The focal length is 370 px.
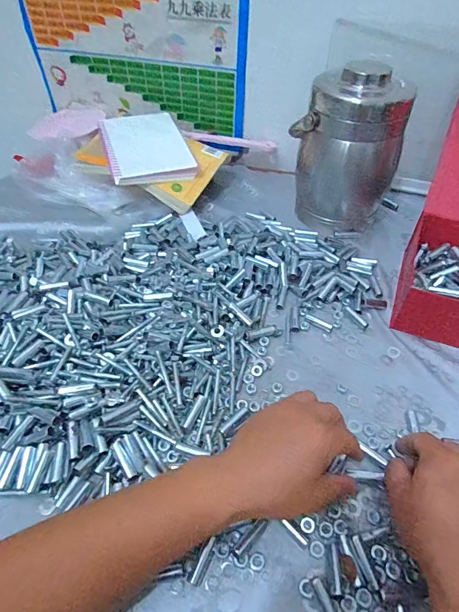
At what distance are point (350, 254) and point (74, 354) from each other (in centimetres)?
43.7

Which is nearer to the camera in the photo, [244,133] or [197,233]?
[197,233]

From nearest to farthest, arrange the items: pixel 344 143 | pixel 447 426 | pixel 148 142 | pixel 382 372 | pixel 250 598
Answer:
pixel 250 598, pixel 447 426, pixel 382 372, pixel 344 143, pixel 148 142

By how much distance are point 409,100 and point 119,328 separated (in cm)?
50.4

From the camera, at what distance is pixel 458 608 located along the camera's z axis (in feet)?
0.794

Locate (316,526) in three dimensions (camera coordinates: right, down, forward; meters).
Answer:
(0.080, 0.202, 0.336)

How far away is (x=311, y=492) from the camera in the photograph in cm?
28.7

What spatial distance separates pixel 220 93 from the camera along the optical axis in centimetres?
74.0

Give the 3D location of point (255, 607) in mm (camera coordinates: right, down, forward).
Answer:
(21, 250, 305)

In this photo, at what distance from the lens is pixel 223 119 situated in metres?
0.774

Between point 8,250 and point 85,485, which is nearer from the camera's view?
point 85,485

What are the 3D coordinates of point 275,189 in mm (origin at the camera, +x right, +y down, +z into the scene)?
(97, -245, 772)

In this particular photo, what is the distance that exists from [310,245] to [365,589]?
0.446m

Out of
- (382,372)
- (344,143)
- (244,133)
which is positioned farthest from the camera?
(244,133)

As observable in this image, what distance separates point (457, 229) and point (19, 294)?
641mm

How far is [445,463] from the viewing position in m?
0.295

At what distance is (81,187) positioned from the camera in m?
0.690

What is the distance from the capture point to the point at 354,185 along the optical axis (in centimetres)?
60.6

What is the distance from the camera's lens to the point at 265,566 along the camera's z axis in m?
0.318

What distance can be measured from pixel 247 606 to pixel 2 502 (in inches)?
9.81

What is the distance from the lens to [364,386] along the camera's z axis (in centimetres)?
44.1

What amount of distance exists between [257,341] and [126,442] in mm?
197

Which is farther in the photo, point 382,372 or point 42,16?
point 42,16
